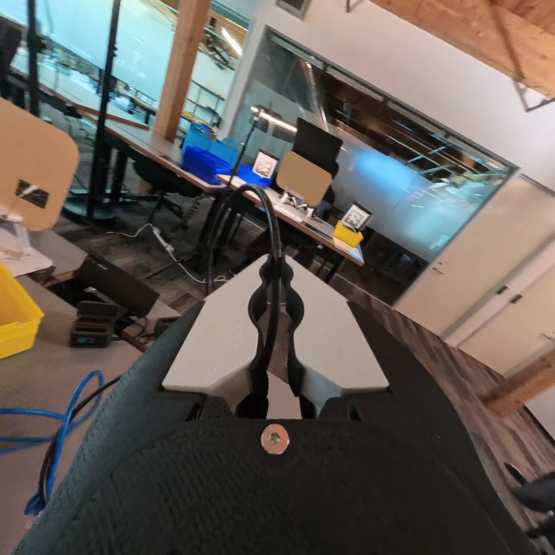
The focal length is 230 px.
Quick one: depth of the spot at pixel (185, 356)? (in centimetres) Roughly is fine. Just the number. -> 7
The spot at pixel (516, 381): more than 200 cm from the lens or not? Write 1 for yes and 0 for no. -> 1
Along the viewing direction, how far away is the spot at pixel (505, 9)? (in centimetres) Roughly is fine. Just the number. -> 242
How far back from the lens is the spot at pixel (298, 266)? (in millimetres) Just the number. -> 119
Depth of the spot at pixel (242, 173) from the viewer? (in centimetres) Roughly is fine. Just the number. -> 195
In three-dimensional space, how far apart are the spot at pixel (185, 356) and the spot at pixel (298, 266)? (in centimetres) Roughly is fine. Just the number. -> 7
